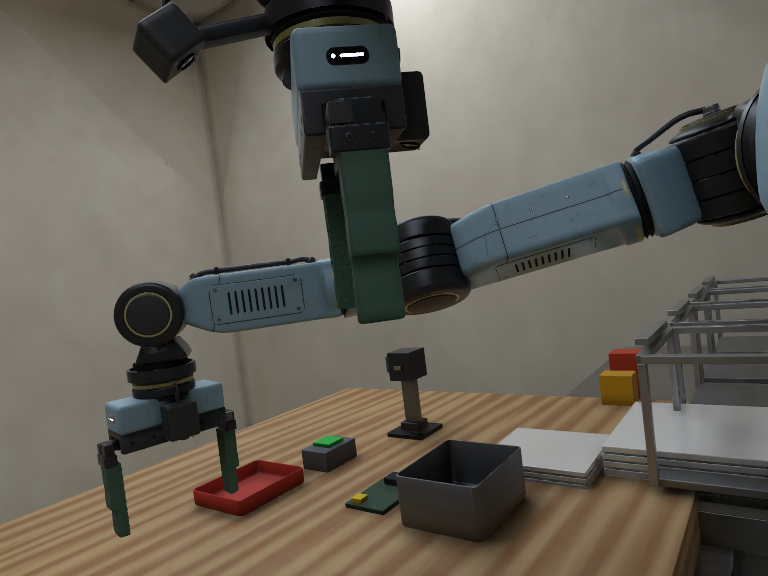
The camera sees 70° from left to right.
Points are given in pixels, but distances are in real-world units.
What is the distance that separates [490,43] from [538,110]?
36.9 centimetres

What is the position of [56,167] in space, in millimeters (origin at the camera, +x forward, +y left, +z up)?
(2653, 1596, 587)

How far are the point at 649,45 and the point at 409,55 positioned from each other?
1.033 metres

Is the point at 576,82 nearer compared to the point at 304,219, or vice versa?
the point at 576,82

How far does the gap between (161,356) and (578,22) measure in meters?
2.110

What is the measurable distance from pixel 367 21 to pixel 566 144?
2068 millimetres

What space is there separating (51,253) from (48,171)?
1.303 feet

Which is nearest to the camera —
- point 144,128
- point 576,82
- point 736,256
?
point 736,256

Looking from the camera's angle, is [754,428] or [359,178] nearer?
[359,178]

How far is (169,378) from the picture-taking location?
561 millimetres

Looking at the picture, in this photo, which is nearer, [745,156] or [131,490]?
[745,156]

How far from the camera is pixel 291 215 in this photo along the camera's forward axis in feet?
10.068

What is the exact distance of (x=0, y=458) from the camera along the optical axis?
7.786 feet

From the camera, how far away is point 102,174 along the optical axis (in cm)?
283.3

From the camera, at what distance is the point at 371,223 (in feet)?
0.754

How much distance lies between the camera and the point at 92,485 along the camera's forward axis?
2.673 m

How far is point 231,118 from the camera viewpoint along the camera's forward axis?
327.7 cm

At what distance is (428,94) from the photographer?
248.9 cm

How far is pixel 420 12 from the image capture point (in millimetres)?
2471

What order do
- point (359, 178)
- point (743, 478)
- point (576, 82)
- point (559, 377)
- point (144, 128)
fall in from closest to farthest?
point (359, 178) → point (743, 478) → point (576, 82) → point (559, 377) → point (144, 128)

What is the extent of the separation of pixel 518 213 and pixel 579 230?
0.063 metres

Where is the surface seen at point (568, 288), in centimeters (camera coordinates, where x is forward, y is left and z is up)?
(220.9, -74.9, -0.2)

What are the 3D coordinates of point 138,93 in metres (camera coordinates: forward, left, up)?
(3.032, 1.367, 1.083)
